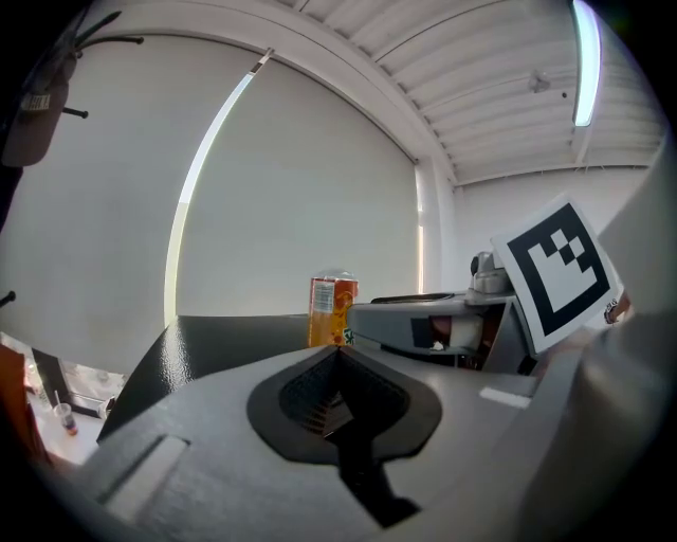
How far away does the can at (332, 311) sit from the point where this was shot?
a) 18 centimeters
b) 35 centimeters
-> a) 18 centimeters
From this vantage point, how far off is the spot at pixel (403, 333)?
a) 10 centimeters
b) 5 centimeters
-> a) 10 centimeters
How far into the scene is the spot at pixel (193, 224), counting from the camera?
a) 43 centimeters
b) 30 centimeters
-> a) 43 centimeters
What's the distance from my viewpoint to the spot at pixel (425, 237)?
a) 79 centimeters
b) 147 centimeters
-> b) 147 centimeters
Can you see whether the spot at pixel (413, 173) or the spot at pixel (205, 322) is farther from the camera?
a) the spot at pixel (413, 173)
b) the spot at pixel (205, 322)
-> a) the spot at pixel (413, 173)
